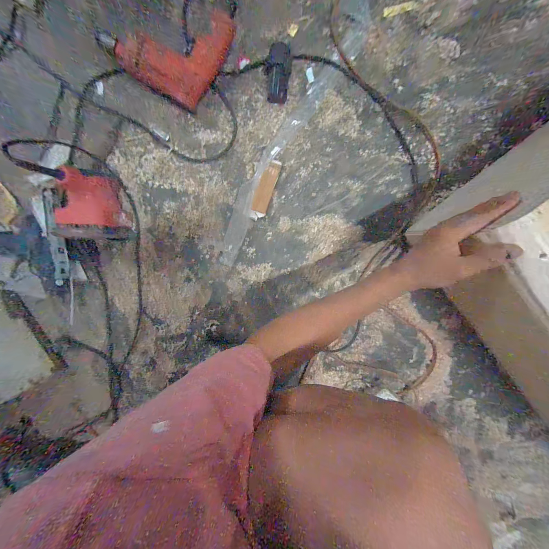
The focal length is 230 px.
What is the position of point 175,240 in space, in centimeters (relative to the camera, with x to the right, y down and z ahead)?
(-22.7, -7.9, 52.8)

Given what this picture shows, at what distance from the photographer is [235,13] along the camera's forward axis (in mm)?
455

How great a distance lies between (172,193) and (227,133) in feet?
0.58

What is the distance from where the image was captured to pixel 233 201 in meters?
0.52

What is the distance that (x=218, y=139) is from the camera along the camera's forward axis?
50.2 cm

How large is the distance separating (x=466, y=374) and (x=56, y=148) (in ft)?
3.45

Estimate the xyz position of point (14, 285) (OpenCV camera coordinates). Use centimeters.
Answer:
(-58.2, 2.5, 51.8)

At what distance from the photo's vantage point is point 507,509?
0.59m

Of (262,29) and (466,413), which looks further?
(466,413)

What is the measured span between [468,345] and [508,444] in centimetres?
29.1

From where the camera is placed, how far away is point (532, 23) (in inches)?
16.93

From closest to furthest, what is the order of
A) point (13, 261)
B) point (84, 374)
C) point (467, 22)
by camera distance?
1. point (467, 22)
2. point (13, 261)
3. point (84, 374)

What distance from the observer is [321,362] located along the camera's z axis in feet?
1.88

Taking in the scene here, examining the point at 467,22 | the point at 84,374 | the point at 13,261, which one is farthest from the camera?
the point at 84,374

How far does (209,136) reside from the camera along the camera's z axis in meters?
0.50

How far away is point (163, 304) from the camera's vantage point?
21.63 inches

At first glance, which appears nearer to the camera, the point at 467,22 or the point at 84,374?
the point at 467,22

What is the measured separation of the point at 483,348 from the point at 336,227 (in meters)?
0.44

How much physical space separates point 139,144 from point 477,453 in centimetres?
108.5

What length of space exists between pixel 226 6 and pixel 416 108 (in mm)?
428

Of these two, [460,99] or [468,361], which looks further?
[468,361]

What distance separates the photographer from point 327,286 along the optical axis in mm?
546

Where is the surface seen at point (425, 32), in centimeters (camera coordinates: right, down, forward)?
(29.4, -47.0, 44.9)
